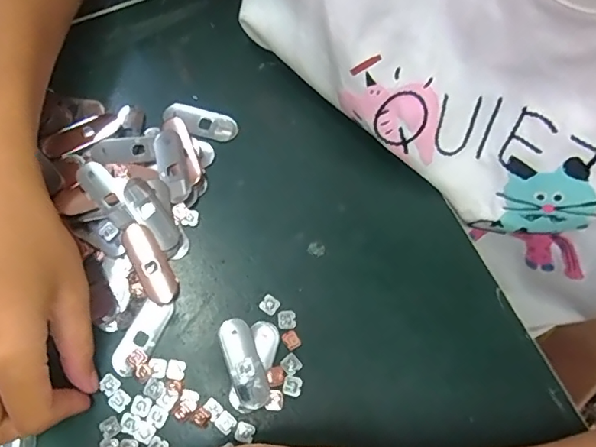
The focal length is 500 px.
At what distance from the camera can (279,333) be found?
0.285m

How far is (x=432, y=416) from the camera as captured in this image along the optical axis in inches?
11.05

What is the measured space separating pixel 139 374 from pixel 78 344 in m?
0.039

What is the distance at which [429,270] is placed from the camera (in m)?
0.307

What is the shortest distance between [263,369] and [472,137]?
0.180 meters

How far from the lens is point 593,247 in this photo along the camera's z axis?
0.359 metres

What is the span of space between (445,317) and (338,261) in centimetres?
7.0

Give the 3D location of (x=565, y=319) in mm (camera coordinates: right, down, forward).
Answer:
(223, 80, 434)

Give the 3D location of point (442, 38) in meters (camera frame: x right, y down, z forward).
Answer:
(0.073, -0.094, 0.261)

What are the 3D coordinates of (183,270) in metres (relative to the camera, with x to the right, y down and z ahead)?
(-0.069, 0.029, 0.296)

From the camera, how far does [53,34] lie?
0.291 metres

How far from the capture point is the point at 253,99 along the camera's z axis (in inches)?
13.28

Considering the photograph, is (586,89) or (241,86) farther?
(241,86)

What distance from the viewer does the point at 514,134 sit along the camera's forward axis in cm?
28.4

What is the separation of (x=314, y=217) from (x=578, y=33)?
0.162m

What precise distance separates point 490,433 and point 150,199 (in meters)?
0.235

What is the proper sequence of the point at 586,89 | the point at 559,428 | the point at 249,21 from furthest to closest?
the point at 249,21, the point at 559,428, the point at 586,89

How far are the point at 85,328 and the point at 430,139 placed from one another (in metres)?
0.216

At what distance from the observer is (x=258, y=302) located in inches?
11.51

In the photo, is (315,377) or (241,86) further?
(241,86)

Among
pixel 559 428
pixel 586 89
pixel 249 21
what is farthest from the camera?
pixel 249 21

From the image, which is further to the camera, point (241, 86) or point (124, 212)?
point (241, 86)

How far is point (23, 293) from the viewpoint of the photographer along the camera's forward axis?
20.6 centimetres
